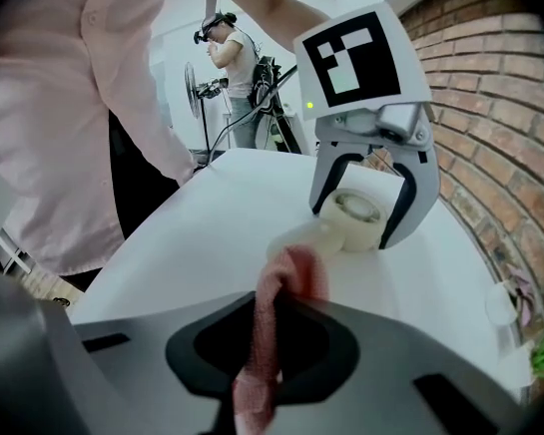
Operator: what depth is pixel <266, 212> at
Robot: 203 millimeters
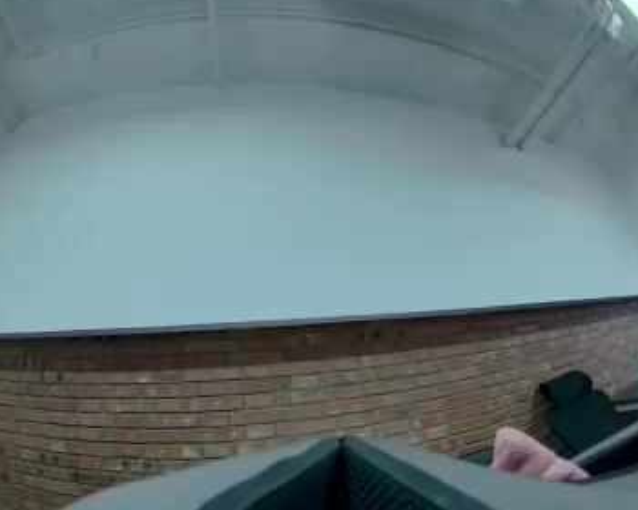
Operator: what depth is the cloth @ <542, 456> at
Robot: 91 millimeters
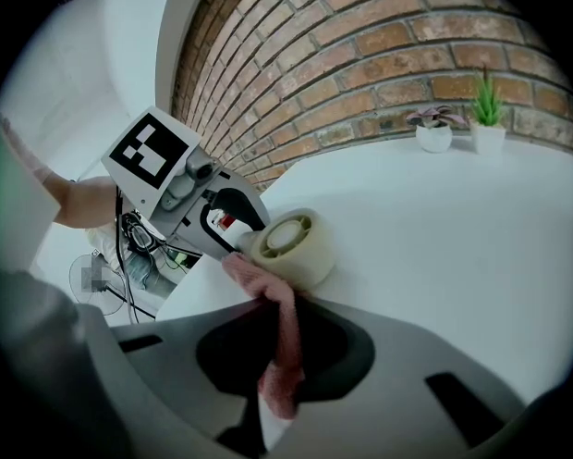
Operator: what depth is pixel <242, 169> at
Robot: 714 millimeters
